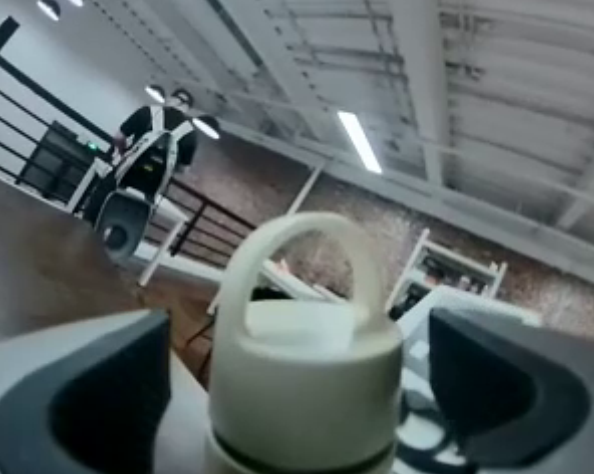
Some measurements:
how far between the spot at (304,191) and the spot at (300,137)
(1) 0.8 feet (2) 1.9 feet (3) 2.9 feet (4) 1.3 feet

3

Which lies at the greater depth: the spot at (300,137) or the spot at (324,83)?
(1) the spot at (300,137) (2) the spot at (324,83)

1

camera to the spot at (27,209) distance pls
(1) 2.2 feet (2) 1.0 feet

1

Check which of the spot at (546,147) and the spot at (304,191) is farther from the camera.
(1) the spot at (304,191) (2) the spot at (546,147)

1

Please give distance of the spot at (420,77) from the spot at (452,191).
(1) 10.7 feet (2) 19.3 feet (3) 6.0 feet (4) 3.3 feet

3

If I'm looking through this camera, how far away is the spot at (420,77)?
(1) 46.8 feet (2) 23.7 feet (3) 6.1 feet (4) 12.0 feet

3

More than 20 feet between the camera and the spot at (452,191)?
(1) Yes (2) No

2

